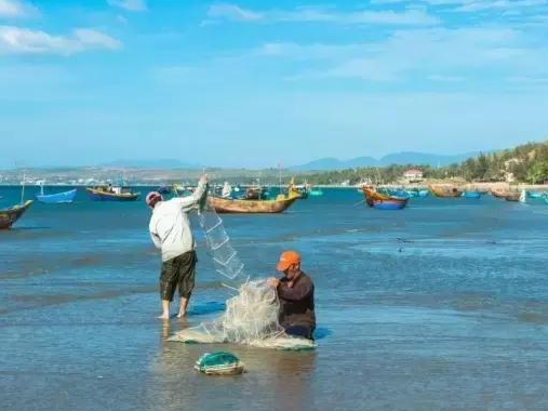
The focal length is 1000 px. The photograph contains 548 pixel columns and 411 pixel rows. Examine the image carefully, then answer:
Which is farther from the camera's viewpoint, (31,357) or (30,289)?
(30,289)

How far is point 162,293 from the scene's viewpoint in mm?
11878

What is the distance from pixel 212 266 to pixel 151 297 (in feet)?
20.9

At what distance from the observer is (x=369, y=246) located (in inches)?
1167

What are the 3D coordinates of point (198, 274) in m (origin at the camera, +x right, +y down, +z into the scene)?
(-1.46, 1.33, 19.45)

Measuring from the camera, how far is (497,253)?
25517 millimetres

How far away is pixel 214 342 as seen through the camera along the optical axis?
10.2 meters

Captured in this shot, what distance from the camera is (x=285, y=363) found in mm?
9160

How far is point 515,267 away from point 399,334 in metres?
10.5

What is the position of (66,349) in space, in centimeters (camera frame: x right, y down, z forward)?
(-205, 142, 993)

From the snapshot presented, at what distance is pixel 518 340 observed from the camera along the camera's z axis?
10.7 m

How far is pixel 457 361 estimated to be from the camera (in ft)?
30.6

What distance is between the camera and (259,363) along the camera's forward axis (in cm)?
916

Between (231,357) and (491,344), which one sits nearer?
(231,357)

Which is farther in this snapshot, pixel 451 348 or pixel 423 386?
pixel 451 348

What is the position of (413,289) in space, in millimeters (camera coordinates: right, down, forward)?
(2277, 1368, 16414)

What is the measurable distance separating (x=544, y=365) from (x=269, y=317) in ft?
8.76

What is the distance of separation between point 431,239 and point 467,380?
25.2 m

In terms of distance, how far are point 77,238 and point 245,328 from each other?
2566 centimetres

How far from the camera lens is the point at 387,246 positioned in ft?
97.0

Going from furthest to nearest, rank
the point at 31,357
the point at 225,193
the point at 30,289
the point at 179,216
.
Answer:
the point at 225,193 > the point at 30,289 > the point at 179,216 > the point at 31,357

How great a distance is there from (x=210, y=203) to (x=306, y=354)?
3887 millimetres

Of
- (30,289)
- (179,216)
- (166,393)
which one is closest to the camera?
(166,393)
